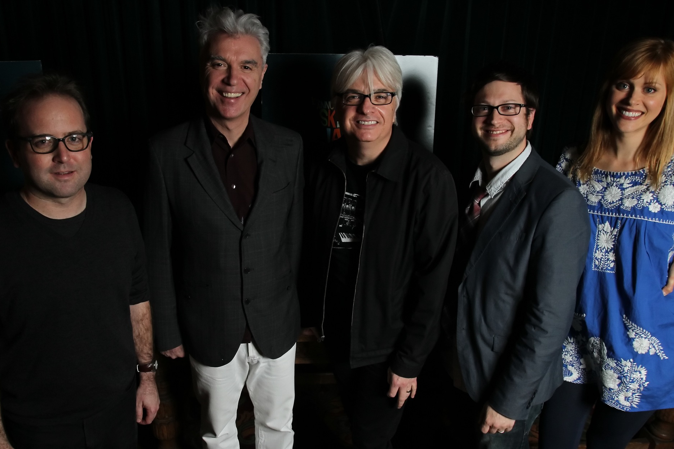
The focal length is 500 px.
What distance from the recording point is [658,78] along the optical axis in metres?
1.61

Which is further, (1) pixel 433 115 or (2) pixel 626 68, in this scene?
(1) pixel 433 115

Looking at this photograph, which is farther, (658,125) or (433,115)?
(433,115)

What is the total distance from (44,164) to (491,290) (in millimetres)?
1327

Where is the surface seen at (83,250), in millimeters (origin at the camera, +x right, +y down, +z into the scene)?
(-710, 74, 1331)

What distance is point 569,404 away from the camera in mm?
1786

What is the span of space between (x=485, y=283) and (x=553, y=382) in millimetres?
419

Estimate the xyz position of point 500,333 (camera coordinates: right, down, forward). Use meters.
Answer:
(0.51, 0.34, 1.60)

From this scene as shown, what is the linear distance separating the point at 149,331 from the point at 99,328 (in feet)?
0.86

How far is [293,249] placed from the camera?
1805mm

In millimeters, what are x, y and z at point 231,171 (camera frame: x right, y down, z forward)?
(-361, -180, 1658)

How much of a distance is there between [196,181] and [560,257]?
43.8 inches

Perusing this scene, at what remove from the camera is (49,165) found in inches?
49.1

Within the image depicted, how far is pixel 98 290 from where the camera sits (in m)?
1.36

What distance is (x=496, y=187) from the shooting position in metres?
1.60

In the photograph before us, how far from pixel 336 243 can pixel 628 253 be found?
0.91 meters

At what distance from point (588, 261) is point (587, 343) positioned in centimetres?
28

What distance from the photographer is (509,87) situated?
156 centimetres

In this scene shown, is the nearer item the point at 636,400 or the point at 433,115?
the point at 636,400

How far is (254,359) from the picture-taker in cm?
180

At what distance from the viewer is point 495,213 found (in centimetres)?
155
